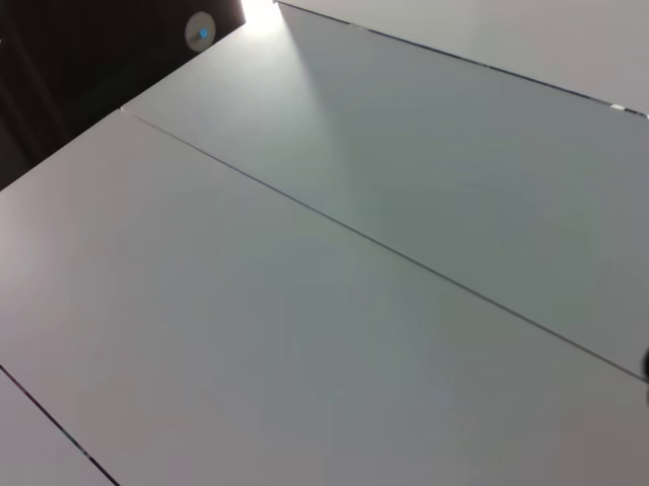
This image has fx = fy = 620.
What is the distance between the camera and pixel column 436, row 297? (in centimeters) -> ~66.8 centimeters
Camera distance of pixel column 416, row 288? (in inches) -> ~26.7 inches
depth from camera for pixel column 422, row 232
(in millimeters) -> ~731 millimeters
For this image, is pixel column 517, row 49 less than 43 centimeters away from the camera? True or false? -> False
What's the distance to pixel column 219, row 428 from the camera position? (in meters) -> ~0.600 meters
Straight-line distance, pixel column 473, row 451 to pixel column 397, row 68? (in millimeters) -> ~608 millimeters
